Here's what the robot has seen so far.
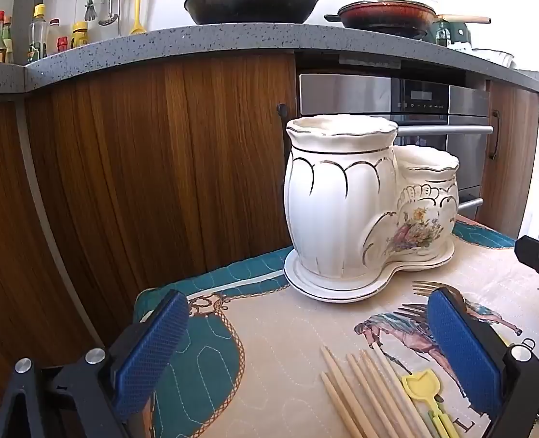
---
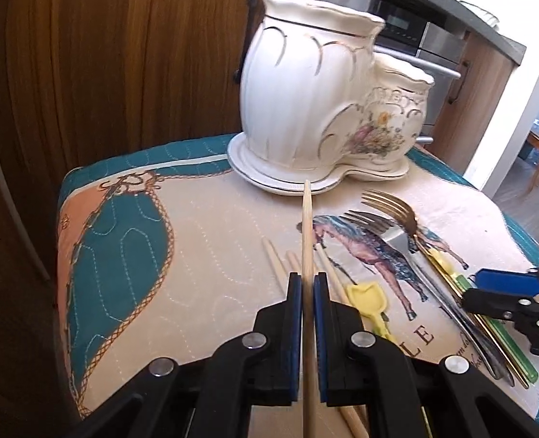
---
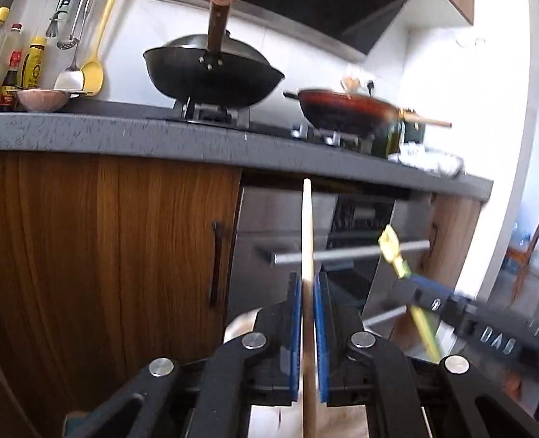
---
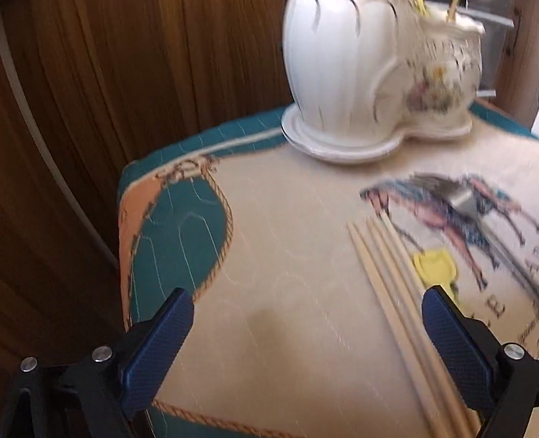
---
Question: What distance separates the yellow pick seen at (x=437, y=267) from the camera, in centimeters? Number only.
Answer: 15.3

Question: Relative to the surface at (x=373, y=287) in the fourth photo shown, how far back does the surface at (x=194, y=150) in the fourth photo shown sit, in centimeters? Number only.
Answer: 9.4

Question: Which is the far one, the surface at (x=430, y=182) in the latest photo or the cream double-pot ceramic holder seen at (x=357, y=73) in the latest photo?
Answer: surface at (x=430, y=182) in the latest photo

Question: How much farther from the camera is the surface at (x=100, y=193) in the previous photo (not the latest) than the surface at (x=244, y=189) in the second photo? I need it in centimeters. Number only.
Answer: 11.3

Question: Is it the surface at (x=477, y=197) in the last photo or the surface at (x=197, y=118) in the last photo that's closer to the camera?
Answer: surface at (x=477, y=197) in the last photo

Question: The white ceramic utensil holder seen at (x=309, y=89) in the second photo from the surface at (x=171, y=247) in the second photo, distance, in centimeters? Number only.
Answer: 13.0

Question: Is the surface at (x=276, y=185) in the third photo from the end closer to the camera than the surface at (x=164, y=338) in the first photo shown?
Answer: No.

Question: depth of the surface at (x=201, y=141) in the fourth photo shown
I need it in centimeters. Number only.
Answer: 25.4

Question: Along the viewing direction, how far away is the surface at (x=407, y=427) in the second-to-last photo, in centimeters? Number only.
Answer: 4.5

